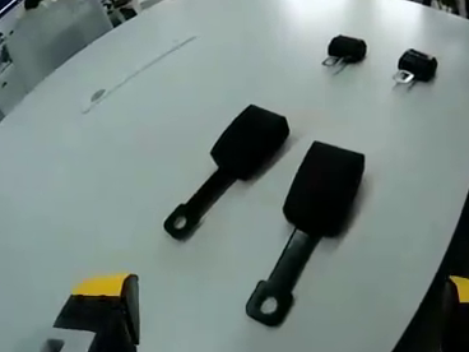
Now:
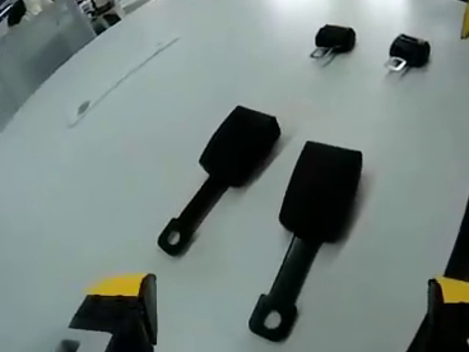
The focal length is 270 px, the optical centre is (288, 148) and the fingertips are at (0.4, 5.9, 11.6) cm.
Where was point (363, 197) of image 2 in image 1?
[364, 196]
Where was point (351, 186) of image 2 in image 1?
[352, 187]
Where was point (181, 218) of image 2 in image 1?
[189, 205]
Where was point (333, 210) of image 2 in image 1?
[334, 207]
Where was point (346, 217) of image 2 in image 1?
[346, 214]
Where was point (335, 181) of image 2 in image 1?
[338, 181]
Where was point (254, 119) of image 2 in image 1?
[265, 117]
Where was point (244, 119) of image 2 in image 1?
[255, 117]
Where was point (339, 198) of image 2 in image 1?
[341, 196]
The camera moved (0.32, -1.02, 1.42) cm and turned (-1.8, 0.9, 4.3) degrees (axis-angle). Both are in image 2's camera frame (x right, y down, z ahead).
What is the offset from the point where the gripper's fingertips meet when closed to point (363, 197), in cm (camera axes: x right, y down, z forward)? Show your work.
In image 1: (364, 196)
Lens distortion: small
Corrected for the turn = (364, 196) rotated by (1.8, -0.9, -4.3) degrees = (362, 182)
Shift in y = 182 - 197 = -15 px
Pixels from centre = 182 - 148 = 34 px
Depth = (focal length * move down - pixels from centre * move ahead) / shift = (270 * (-1.02) - 34 * 1.42) / (-15) = (-275.4 - 48.28) / (-15) = -323.68 / (-15) = 21.6 cm
Right of the camera: about 6.3 cm
Down from the camera: about 4.0 cm
From the fingertips = (right, down, depth) - fingertips = (6.3, 4.0, 21.6) - (0.4, 5.9, 11.6) = (5.9, -1.9, 10.0) cm
Between the fingers? no
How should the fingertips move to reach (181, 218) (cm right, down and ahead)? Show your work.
In image 1: (189, 205)
Lens distortion: too large to triangulate
Depth: about 21.9 cm
Right of the camera: about -9.4 cm
Down from the camera: about 6.2 cm
From the fingertips = (right, down, depth) - fingertips = (-9.4, 6.2, 21.9) - (0.4, 5.9, 11.6) = (-9.8, 0.3, 10.3) cm
Between the fingers? no
